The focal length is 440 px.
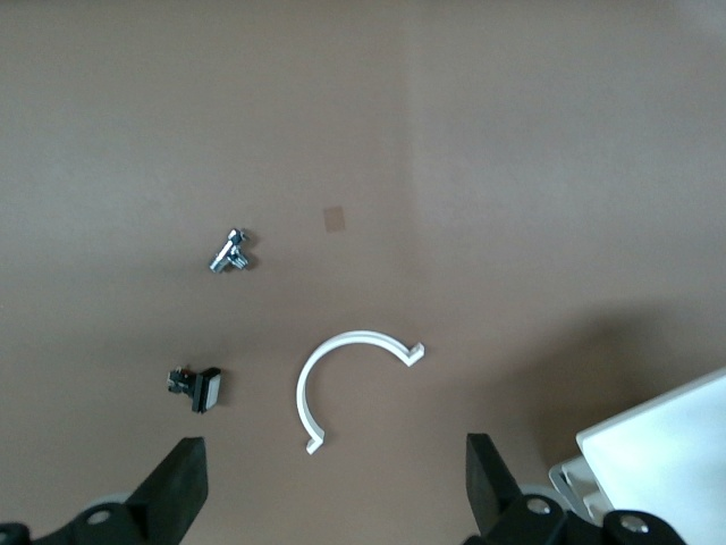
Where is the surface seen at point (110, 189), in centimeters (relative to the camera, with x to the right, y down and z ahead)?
(-31.4, -10.8, 53.5)

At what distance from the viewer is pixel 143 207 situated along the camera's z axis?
0.54 m

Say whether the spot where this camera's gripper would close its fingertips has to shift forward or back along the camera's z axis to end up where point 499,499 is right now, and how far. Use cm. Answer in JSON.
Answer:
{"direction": "back", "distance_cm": 5.1}

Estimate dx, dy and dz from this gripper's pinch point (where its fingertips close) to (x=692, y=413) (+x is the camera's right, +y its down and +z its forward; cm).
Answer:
(28.3, 5.2, 20.0)

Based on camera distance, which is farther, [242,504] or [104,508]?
[242,504]

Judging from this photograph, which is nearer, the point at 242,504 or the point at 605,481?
the point at 605,481

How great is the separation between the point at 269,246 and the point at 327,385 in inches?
7.51

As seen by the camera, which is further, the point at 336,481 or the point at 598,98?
the point at 336,481

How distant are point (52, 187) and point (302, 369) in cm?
38.1

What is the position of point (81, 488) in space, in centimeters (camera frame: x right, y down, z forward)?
(-38.6, 28.5, 58.8)

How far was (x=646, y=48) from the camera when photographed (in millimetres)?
505

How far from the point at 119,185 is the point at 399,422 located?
460 mm

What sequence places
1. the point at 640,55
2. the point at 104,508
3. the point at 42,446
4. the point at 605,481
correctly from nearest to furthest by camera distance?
the point at 104,508 < the point at 605,481 < the point at 640,55 < the point at 42,446

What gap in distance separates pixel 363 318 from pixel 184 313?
22.7cm

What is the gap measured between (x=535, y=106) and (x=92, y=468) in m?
0.73

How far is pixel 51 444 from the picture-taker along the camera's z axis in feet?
1.91

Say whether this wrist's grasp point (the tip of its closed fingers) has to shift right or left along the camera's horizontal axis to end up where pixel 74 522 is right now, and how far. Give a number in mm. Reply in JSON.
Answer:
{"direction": "left", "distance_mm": 58}

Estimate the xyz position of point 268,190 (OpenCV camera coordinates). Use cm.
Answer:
(-11.9, -10.6, 53.2)

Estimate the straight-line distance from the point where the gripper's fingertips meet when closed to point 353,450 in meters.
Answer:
0.45

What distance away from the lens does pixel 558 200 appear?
52.9cm

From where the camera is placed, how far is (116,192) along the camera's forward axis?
1.757 feet

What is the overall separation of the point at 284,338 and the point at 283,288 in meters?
0.06

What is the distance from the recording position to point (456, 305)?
1.800ft

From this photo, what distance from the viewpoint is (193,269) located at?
1.794 ft

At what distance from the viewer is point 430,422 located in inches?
22.46

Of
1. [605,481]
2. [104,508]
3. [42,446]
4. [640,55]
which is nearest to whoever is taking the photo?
[104,508]

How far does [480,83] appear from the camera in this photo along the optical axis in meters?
0.51
